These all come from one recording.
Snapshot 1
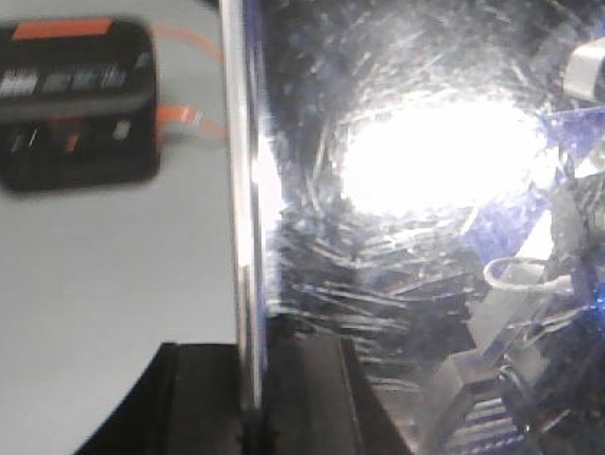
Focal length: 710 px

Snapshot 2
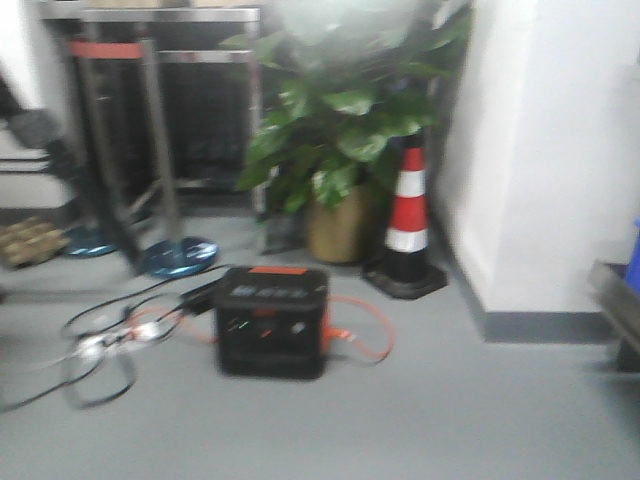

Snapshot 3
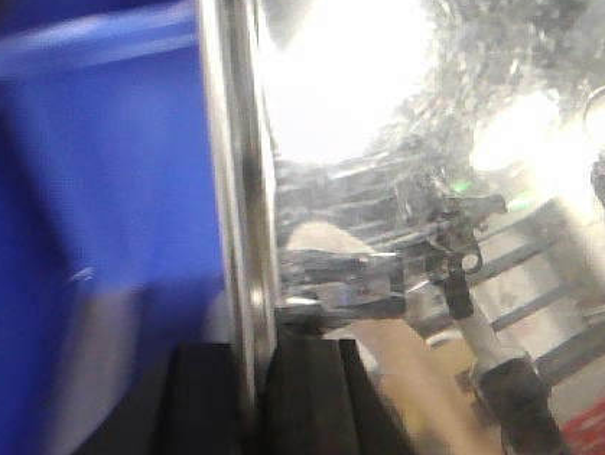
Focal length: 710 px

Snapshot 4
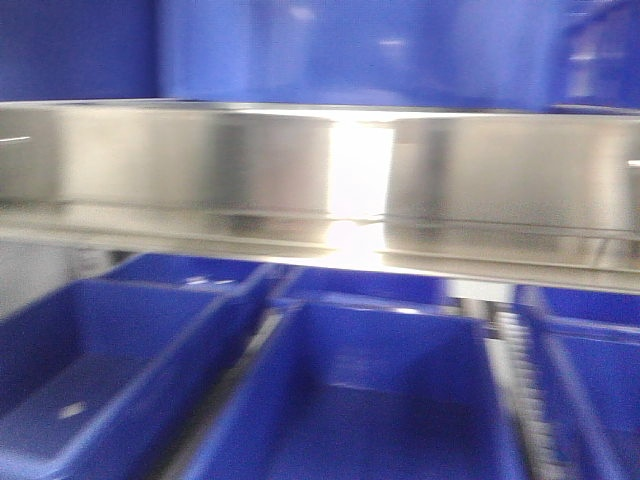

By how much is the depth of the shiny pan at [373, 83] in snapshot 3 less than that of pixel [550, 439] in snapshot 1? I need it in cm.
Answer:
5.4
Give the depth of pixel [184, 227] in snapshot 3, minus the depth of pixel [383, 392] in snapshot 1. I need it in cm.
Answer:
25.7
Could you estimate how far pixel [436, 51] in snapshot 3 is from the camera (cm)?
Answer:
15.0
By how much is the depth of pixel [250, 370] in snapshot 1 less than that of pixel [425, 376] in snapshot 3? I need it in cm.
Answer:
6.7
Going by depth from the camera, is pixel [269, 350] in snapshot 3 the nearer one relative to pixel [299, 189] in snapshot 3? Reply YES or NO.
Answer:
YES
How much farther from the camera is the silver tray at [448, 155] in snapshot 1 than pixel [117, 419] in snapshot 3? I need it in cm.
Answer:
7.5
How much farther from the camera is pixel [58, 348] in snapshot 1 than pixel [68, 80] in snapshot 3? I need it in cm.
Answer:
77.6
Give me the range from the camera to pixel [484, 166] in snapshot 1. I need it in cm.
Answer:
17.2
